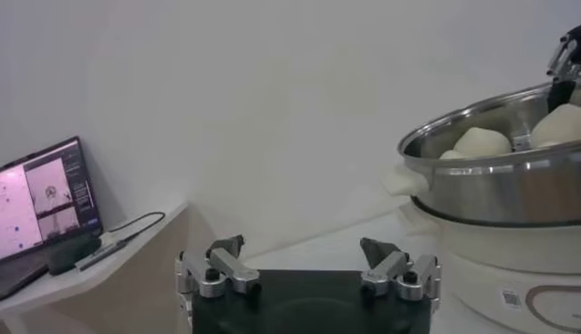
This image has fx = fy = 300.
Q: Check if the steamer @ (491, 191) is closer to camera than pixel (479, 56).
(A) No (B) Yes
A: B
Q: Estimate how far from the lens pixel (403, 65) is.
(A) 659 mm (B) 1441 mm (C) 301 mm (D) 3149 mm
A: A
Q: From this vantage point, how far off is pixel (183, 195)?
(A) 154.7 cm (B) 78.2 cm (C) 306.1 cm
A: B
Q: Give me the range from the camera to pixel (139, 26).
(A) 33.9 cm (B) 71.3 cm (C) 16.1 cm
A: B
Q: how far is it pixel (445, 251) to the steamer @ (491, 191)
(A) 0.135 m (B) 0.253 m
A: A
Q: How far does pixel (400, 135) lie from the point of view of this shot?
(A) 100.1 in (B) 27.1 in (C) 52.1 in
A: B
